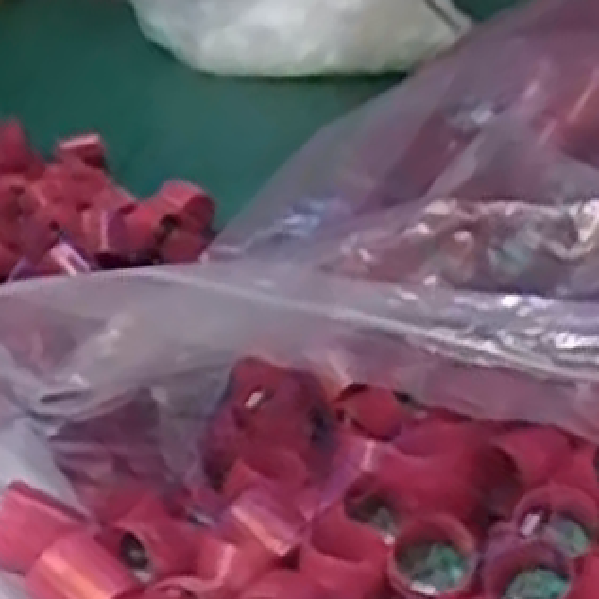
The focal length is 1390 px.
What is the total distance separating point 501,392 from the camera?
35.5 cm

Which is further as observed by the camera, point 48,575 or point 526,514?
point 526,514

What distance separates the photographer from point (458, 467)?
49.9cm

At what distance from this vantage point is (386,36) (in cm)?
104.5

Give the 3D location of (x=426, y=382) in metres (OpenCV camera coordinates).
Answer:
(0.033, 0.022, 0.363)

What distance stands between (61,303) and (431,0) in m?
0.564

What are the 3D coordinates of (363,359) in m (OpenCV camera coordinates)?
(0.017, 0.016, 0.364)

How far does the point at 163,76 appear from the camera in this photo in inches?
45.62

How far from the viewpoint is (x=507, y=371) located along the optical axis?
1.150 feet

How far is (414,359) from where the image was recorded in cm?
36.1

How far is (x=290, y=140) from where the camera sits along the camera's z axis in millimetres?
1123

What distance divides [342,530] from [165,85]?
740 mm

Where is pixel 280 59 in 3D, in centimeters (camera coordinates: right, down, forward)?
(-1.6, -18.6, 110.7)

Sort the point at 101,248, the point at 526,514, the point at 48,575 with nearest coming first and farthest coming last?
the point at 48,575, the point at 526,514, the point at 101,248

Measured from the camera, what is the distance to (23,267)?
0.732 meters

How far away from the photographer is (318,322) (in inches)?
14.83

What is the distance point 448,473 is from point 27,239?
0.341 metres

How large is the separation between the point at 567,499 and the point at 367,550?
0.233ft

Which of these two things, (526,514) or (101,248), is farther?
(101,248)

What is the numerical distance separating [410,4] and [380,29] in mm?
37

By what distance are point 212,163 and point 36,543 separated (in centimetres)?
74.9

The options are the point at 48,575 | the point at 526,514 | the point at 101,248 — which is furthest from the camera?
the point at 101,248
